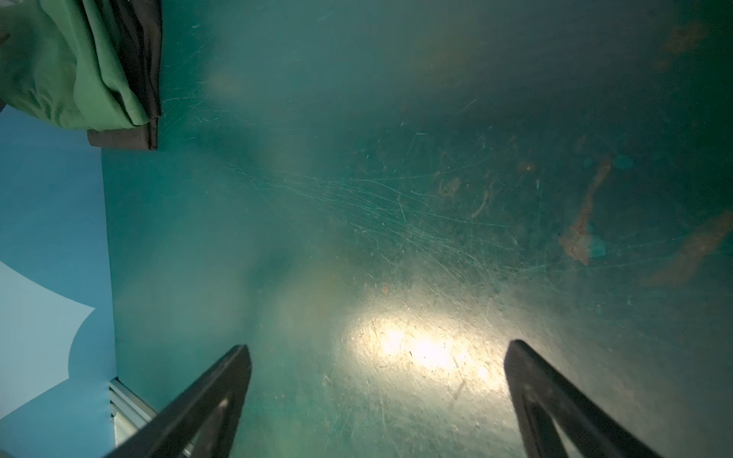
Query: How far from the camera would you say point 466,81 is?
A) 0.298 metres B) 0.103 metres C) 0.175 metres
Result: C)
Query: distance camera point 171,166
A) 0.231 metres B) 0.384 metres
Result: B)
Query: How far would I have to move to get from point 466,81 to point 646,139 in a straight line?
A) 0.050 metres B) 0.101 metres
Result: B)
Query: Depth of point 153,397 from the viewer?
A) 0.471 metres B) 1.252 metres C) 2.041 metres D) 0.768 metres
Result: A)
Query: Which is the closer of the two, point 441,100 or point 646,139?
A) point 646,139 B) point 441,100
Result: A)
